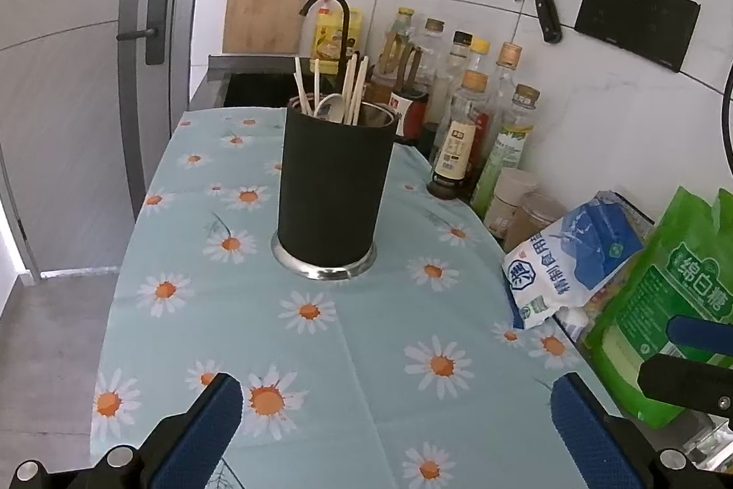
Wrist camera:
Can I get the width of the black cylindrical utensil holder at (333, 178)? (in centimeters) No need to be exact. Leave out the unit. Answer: 10
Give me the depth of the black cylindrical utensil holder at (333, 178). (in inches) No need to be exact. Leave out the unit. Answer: 13
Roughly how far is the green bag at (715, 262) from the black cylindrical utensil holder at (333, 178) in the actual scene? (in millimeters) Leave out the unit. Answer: 360
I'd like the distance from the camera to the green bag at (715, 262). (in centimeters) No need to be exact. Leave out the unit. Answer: 26
